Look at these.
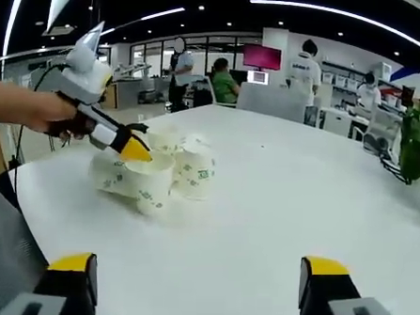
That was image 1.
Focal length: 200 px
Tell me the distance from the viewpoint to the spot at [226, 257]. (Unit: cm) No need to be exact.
Its depth is about 21 cm.
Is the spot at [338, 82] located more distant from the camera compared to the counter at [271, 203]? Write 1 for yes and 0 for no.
1
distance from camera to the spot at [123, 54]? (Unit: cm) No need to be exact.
The camera is 418 cm from the spot at [123, 54].
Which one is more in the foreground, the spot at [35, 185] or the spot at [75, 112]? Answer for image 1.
Going with the spot at [75, 112].
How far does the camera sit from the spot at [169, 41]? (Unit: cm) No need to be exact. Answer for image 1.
417 cm or so.
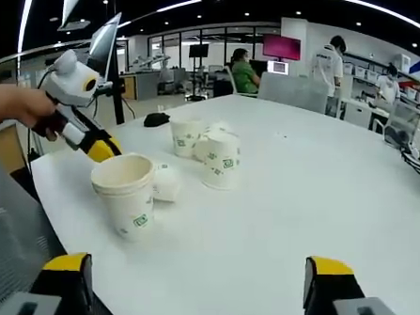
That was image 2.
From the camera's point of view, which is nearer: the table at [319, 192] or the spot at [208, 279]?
That would be the spot at [208, 279].
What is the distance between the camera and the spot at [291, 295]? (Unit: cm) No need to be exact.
16 cm or so.
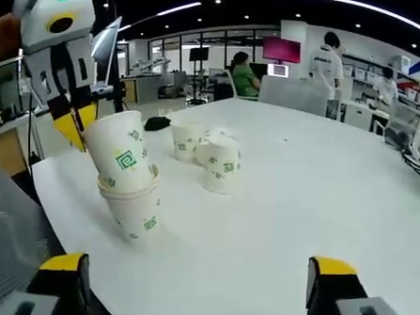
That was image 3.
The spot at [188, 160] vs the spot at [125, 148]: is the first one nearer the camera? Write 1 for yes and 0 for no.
0
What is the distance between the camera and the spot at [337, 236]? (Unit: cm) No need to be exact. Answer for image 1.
The depth is 24 cm.
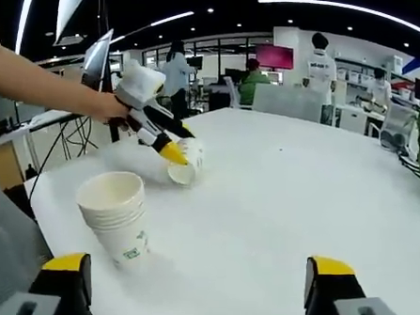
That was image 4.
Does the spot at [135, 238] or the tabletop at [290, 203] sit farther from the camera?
The tabletop at [290, 203] is further away.
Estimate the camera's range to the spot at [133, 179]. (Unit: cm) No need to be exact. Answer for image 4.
The depth is 21 cm.
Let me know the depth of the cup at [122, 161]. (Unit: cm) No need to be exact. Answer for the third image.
19 cm from the camera.
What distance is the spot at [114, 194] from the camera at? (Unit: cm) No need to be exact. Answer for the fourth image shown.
Estimated at 21 cm.
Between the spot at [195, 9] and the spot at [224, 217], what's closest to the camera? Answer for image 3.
The spot at [224, 217] is closer.
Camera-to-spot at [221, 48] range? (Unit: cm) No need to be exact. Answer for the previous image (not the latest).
463 cm, roughly.
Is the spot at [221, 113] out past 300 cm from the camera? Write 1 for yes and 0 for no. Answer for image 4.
0
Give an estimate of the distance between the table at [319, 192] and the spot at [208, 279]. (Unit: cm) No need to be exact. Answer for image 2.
roughly 23 cm
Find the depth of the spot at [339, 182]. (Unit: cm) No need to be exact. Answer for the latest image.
The spot at [339, 182] sits about 42 cm away.
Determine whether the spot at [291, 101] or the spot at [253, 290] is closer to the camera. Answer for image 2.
the spot at [253, 290]
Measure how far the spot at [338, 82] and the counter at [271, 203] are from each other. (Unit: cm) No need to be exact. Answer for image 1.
They're about 444 cm apart.
